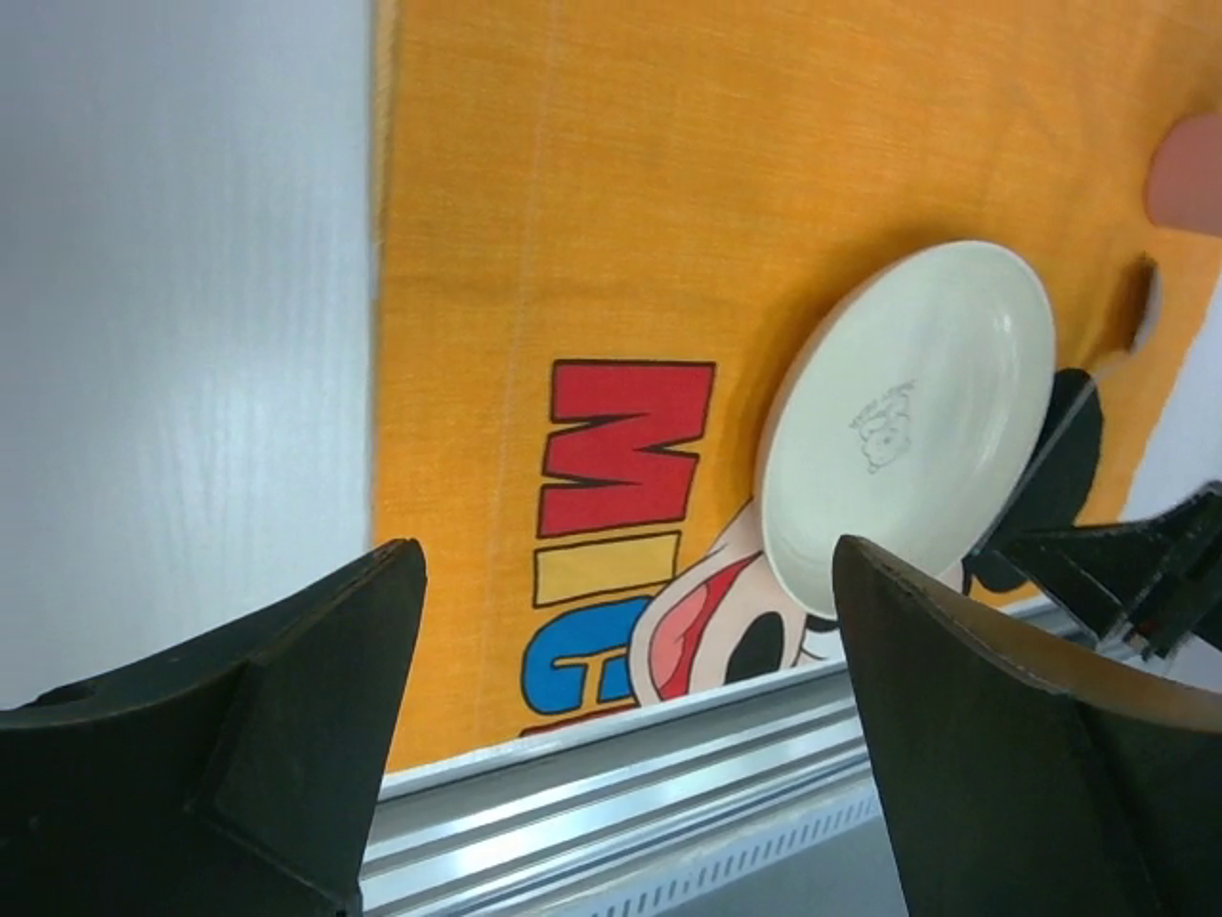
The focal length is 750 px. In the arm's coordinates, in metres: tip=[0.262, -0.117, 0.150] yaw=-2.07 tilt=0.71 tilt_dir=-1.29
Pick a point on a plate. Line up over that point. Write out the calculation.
Plate: at (905, 419)
Going straight down, the gripper lands at: (425, 390)
Error right in the image ~ 0.247 m
Error up in the image ~ -0.056 m
Image right, in the arm's axes = (cos(yaw), sin(yaw)) = (cos(-2.07), sin(-2.07)) = (-0.479, -0.878)
Image up, in the arm's axes = (-sin(yaw), cos(yaw)) = (0.878, -0.479)
Move = error right * image right + error up * image up = 0.247 * (-0.479, -0.878) + (-0.056) * (0.878, -0.479) = (-0.167, -0.190) m
New position = tip + move = (0.262, -0.117) + (-0.167, -0.190) = (0.095, -0.307) m
Distance to move = sqrt((-0.167)**2 + (-0.190)**2) = 0.253 m
Already lined up (within 0.02 m)? 0.253 >= 0.02, so no
